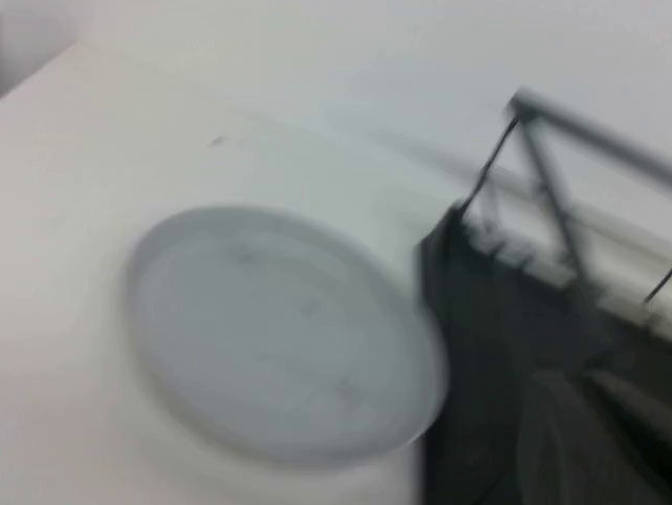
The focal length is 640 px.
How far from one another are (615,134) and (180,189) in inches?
13.84

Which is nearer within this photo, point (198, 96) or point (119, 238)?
point (119, 238)

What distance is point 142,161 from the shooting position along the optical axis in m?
0.46

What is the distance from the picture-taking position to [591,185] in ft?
1.81

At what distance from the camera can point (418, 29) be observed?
497mm

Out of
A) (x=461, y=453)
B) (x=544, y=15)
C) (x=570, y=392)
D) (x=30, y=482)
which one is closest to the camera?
(x=570, y=392)

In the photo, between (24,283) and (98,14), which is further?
(98,14)

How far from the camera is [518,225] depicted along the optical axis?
0.58m

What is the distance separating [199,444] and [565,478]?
0.825 feet

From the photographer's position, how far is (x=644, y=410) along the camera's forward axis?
0.09 meters

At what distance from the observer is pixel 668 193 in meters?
0.55

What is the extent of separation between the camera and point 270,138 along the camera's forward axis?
0.56 meters

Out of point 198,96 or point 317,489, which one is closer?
point 317,489

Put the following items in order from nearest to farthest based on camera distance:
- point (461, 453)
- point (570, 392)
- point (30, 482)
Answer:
point (570, 392) < point (30, 482) < point (461, 453)

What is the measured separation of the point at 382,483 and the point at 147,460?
118 mm

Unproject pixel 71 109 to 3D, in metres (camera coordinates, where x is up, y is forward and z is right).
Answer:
(0.106, 0.478, -0.197)

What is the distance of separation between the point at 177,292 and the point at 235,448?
10.9 cm

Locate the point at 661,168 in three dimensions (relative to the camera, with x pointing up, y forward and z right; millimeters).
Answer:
(70, 538, 271)

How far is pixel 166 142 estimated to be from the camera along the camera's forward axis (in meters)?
0.49

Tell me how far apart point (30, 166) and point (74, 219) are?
0.182 feet

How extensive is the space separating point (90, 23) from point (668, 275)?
54.1 centimetres

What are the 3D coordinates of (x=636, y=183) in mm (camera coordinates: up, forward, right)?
(59, 548, 255)

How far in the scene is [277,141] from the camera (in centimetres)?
56.5
